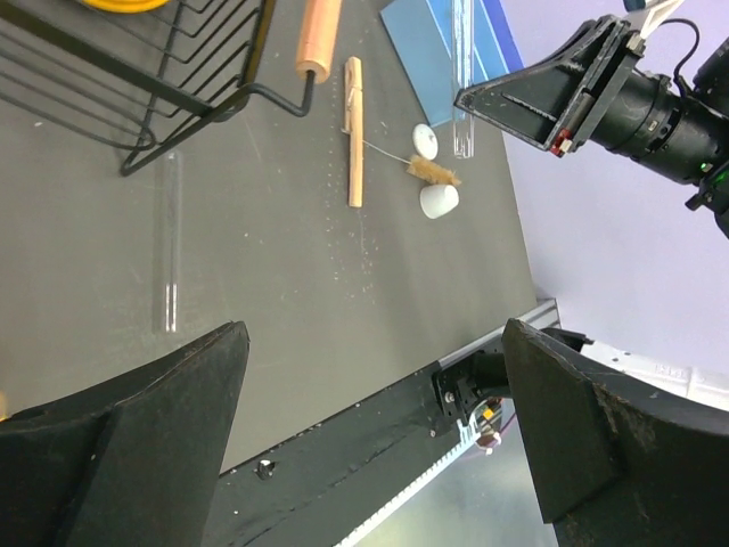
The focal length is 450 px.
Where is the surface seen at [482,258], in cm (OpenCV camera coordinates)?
(17.5, -2.5, 69.5)

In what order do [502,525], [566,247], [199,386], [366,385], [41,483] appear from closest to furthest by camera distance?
[41,483] < [199,386] < [366,385] < [502,525] < [566,247]

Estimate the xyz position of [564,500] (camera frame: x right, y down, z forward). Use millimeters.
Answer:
(44, 52, 100)

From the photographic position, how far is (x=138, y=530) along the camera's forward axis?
84 millimetres

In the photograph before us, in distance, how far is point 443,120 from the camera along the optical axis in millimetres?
621

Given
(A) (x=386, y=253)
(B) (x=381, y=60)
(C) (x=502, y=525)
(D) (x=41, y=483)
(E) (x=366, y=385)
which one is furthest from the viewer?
(C) (x=502, y=525)

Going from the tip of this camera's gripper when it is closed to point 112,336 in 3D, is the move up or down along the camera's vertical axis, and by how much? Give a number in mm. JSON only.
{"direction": "down", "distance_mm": 26}

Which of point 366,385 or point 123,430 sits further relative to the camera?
point 366,385

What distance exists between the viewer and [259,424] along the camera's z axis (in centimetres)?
39.0

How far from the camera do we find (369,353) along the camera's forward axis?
49.7cm

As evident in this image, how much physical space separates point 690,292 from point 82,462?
0.85 meters

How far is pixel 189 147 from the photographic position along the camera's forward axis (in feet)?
1.24

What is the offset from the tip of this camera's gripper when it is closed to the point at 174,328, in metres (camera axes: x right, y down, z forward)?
(-0.156, 0.024, 0.201)

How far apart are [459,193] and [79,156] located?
0.50 meters

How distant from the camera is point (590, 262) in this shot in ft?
2.63

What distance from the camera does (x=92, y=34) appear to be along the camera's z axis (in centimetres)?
33.0

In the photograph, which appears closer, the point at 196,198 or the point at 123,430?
the point at 123,430

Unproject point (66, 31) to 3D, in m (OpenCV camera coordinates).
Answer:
(-0.127, -0.101, 0.184)

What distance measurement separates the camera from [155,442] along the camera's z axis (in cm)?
8.9

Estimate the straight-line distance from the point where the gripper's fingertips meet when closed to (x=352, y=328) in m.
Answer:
0.34

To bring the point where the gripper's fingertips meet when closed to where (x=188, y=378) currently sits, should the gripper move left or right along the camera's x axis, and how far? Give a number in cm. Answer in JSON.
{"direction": "left", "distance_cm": 4.4}

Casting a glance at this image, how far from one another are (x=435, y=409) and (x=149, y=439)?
0.51 m

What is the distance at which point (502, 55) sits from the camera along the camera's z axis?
2.211ft

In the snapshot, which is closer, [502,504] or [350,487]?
[350,487]

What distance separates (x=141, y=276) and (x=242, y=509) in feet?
0.68

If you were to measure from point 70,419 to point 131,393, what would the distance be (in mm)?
17

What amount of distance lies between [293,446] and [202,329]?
0.14 meters
